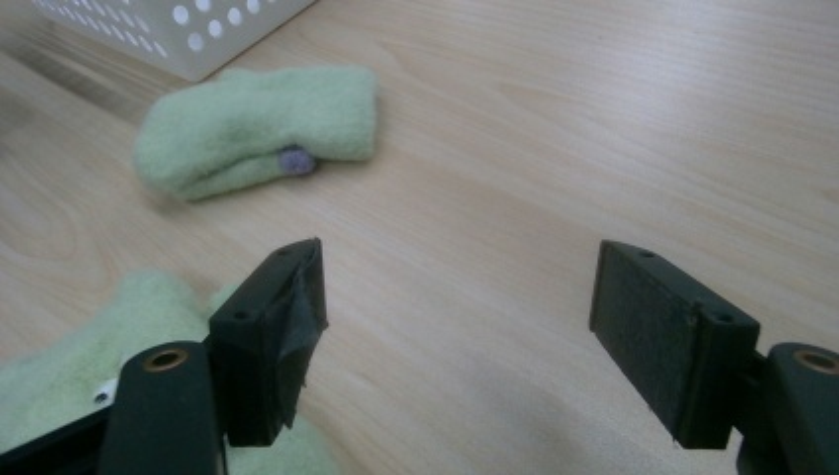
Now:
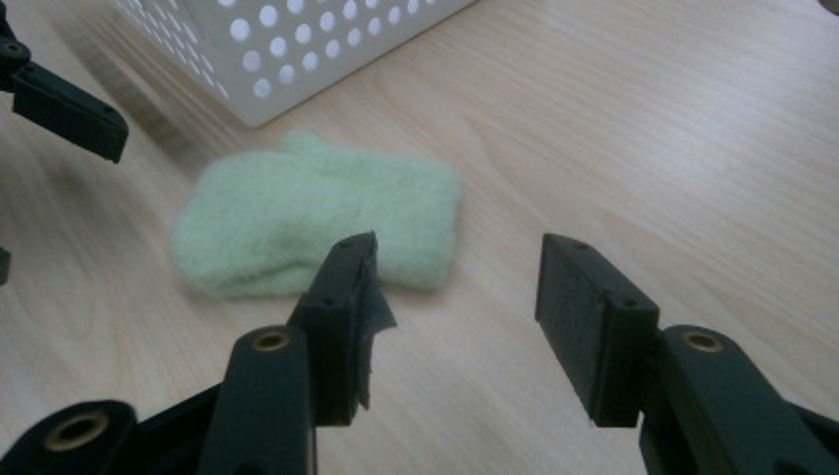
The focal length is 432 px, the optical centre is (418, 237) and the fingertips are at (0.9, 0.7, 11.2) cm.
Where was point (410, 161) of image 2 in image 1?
[331, 68]
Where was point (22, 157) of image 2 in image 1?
out of view
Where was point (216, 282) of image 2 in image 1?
[179, 179]
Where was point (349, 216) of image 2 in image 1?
[284, 108]
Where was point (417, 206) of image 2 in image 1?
[341, 96]
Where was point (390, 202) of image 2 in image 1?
[319, 97]
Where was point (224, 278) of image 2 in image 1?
[186, 174]
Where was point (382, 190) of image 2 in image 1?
[310, 90]
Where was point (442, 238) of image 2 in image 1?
[364, 113]
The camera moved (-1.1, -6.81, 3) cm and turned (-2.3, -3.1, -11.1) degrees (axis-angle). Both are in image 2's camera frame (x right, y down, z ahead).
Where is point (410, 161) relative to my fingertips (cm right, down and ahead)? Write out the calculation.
Match in image 1: (331, 68)
Lens distortion: small
With the camera's turn undone = (331, 68) rotated by (2.3, 3.1, 11.1) degrees = (390, 38)
Disparity in y = 38 − 161 = -123 px
Pixels from centre = 38 − 237 = -199 px
Depth = (focal length × move down − pixels from centre × move ahead) ÷ disparity = (432 × (-6.81) − (-199) × 3) ÷ (-123) = (-2941.92 − (-597)) ÷ (-123) = -2344.92 ÷ (-123) = 19.1 cm
Right of the camera = (x − centre x) × depth ÷ focal length = (410 − 418) × 19.1 ÷ 432 = -0.4 cm
Down from the camera = (y − centre y) × depth ÷ focal length = (161 − 237) × 19.1 ÷ 432 = -3.4 cm
From the fingertips = (right, down, depth) − fingertips = (-0.4, -3.4, 19.1) − (0.9, 0.7, 11.2) = (-1.3, -4.1, 7.9) cm
Is that point where the fingertips would close? no
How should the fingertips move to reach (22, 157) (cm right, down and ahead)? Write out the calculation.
Match in image 1: out of view, so can't triangulate
Depth ≈ 22.7 cm
Right of the camera ≈ -21.0 cm
Down from the camera ≈ -4.2 cm
From the fingertips = (right, down, depth) − fingertips = (-21.0, -4.2, 22.7) − (0.9, 0.7, 11.2) = (-21.9, -4.9, 11.5) cm
Is that point where the fingertips would close? no
